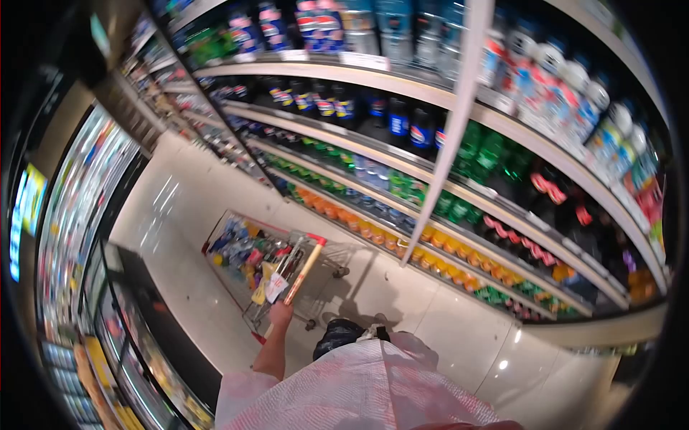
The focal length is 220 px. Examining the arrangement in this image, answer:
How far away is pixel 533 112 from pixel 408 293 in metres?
1.597

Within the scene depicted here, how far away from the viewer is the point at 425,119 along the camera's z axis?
0.507 meters

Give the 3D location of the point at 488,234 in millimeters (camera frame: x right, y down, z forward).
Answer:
(590, 78, 763)

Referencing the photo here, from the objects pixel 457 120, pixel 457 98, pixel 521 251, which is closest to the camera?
pixel 457 98

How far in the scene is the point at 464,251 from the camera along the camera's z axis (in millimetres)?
1057

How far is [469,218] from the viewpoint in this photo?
816 millimetres

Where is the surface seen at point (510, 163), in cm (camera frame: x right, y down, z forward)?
(50.6, -15.9, 51.6)

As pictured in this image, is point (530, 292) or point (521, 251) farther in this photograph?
point (530, 292)

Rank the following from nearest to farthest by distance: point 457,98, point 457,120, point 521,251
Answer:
point 457,98 → point 457,120 → point 521,251

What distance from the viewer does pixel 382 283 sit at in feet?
5.432

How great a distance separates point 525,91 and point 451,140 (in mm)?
215

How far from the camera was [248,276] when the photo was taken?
126.9cm

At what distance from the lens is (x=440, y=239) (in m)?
1.089

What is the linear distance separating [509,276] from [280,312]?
1.118m

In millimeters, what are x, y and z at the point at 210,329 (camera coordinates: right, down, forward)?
(-1253, 1063, 1575)

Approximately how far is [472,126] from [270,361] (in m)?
0.773

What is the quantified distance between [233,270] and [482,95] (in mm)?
1365

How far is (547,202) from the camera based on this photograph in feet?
1.448

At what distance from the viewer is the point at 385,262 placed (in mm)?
1725

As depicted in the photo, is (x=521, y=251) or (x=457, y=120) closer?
(x=457, y=120)

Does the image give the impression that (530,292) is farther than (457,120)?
Yes

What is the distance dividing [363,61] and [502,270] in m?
1.138

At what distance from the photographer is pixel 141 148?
3.308 metres
